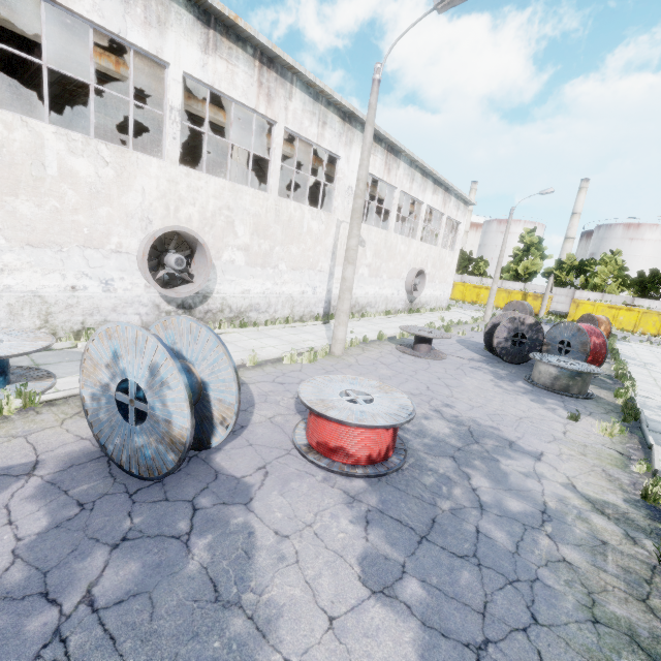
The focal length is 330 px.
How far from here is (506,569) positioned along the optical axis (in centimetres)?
378

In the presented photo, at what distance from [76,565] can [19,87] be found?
67.3 feet

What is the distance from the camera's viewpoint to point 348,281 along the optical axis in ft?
35.9

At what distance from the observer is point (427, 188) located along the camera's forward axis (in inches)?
914

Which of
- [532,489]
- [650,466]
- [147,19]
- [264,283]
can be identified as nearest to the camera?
[532,489]

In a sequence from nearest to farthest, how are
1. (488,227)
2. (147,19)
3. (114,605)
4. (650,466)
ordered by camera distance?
(114,605), (650,466), (147,19), (488,227)

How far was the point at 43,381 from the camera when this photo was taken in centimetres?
658

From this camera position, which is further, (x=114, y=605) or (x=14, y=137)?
(x=14, y=137)

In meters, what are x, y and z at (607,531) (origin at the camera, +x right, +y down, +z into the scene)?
(3.89, 2.82, 4.63)

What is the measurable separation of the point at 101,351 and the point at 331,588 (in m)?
3.93

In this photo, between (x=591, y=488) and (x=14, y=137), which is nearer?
(x=591, y=488)

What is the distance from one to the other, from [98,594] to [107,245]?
9.04 metres

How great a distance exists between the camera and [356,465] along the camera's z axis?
5266mm

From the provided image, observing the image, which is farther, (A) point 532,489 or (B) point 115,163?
(B) point 115,163

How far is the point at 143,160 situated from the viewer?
9.53 meters

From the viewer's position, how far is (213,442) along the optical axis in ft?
16.0

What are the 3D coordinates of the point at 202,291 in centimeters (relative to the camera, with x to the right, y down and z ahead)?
(-460, -140, 1192)

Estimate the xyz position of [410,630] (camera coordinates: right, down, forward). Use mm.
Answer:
(727, 2723, 3000)

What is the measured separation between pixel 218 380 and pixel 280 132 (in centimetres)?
1175

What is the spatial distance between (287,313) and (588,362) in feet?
40.1

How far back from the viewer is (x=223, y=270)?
487 inches

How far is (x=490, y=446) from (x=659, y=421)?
667cm

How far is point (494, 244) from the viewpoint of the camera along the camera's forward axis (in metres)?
75.2
